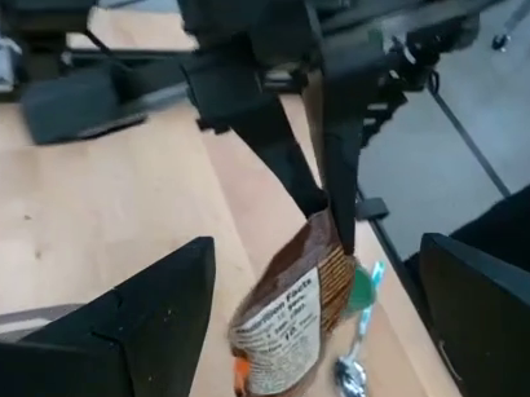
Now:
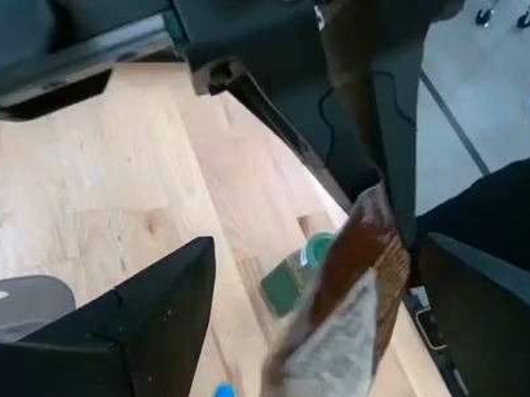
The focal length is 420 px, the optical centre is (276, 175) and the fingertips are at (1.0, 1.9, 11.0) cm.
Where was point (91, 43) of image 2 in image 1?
[139, 100]
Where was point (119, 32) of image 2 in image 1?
[157, 94]
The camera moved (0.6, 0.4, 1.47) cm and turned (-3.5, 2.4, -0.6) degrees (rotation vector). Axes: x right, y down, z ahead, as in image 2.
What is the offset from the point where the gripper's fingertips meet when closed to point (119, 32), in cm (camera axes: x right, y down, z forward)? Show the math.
Same point in image 1: (157, 94)
Lens distortion: small
Without the rotation = (157, 94) rotated by (3.5, -2.4, 0.6) degrees = (137, 64)
Parallax in y = 64 - 32 = 32 px
Pixels from centre = 64 - 175 = -111 px
Depth = (focal length · move down - pixels from centre · move ahead) / parallax = (420 · 0.4 - (-111) · 1.47) / 32 = (168 - (-163.17)) / 32 = 331.17 / 32 = 10.3 cm
Right of the camera = (x - centre x) · depth / focal length = (119 - 276) · 10.3 / 420 = -3.9 cm
Down from the camera = (y - centre y) · depth / focal length = (32 - 175) · 10.3 / 420 = -3.5 cm
Offset = (right, down, depth) - fingertips = (-3.9, -3.5, 10.3) - (1.0, 1.9, 11.0) = (-4.9, -5.4, -0.7) cm
Between the fingers? no
